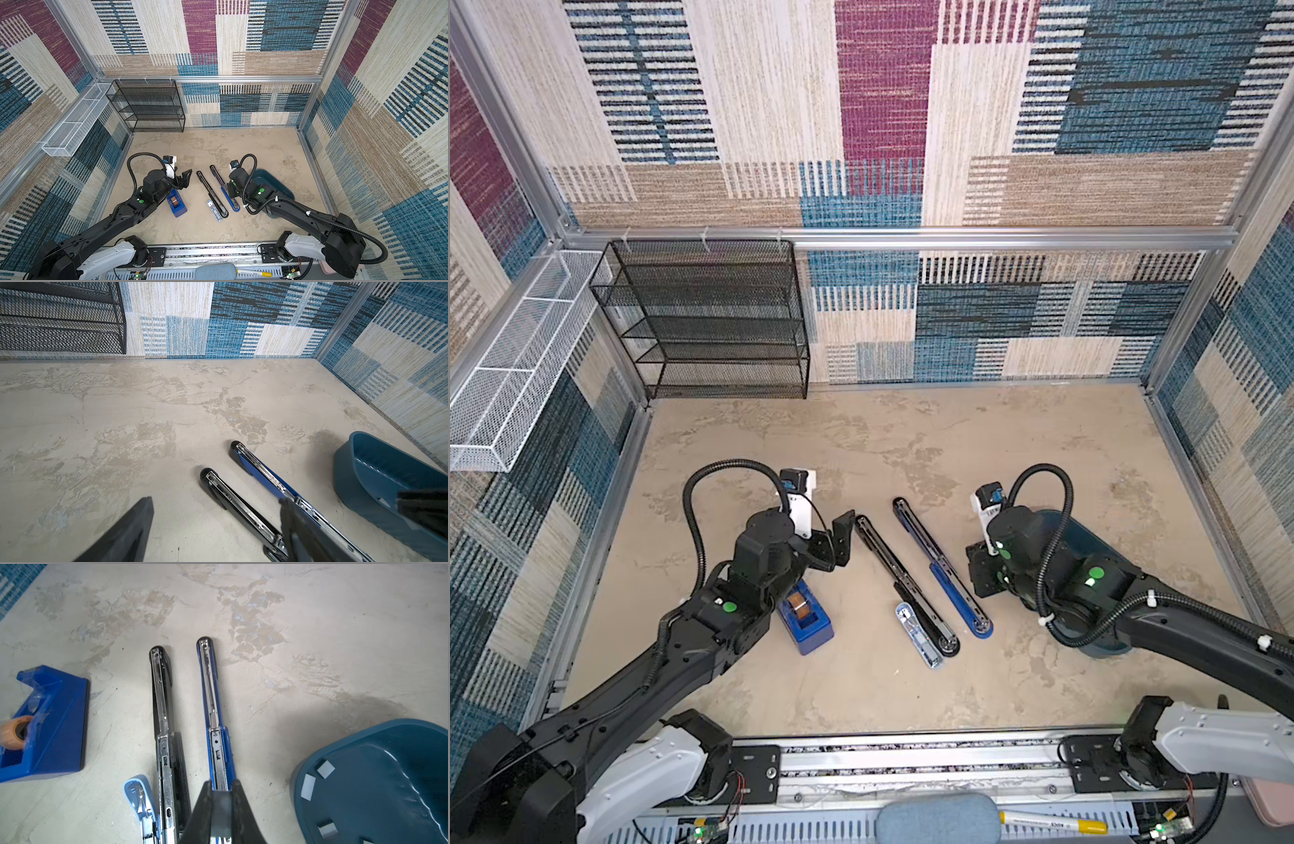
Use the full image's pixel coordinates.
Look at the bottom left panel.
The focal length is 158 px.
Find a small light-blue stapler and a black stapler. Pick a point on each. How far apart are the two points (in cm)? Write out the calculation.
Small light-blue stapler: at (139, 794), depth: about 20.3 cm
Black stapler: at (161, 690), depth: about 23.8 cm
Difference in the image plane: about 12.8 cm
Depth difference = 23.8 - 20.3 = 3.5 cm
Straight-line distance = sqrt(difference in the image plane^2 + depth difference^2) = sqrt(12.8^2 + 3.5^2) = 13.3 cm
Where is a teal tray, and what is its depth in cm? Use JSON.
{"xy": [340, 742], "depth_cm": 15.1}
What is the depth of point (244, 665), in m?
0.26
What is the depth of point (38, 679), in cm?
23.2
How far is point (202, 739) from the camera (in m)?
0.23
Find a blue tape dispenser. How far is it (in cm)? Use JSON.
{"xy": [48, 719], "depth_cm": 21.6}
